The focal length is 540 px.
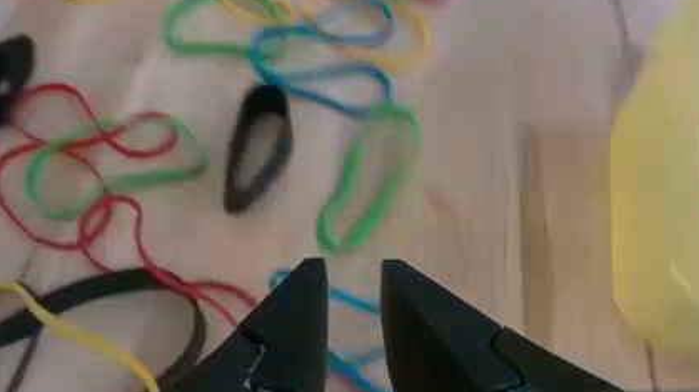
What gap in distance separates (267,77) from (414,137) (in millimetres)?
73

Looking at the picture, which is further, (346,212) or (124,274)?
(346,212)

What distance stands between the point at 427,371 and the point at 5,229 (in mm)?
187

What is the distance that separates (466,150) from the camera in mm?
241

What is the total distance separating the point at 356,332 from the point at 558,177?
4.40 inches

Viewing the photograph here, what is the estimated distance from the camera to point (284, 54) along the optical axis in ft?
0.859

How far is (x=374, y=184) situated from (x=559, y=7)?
15.6 centimetres

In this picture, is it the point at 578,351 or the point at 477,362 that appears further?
the point at 578,351

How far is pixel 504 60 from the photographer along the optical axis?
10.72 inches

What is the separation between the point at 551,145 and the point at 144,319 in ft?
0.604

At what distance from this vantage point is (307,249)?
209mm

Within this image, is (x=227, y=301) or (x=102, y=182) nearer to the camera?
(x=227, y=301)

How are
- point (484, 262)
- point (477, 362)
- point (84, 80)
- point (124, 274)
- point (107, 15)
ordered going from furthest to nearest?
point (107, 15) > point (84, 80) > point (484, 262) > point (124, 274) > point (477, 362)

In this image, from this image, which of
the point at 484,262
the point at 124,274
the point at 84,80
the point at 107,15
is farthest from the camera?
the point at 107,15

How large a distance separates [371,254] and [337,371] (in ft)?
0.153

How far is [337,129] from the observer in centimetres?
24.1

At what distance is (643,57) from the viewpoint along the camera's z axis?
28.1 cm

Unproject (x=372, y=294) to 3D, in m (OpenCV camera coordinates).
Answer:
(0.008, 0.036, 0.202)

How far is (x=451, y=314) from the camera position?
0.275ft

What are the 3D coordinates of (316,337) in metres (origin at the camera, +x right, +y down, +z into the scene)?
(-0.005, 0.019, 0.074)

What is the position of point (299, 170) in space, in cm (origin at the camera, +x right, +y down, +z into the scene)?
(-2.1, -1.0, 22.8)

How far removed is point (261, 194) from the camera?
0.217 meters

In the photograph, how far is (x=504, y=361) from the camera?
6.9 centimetres
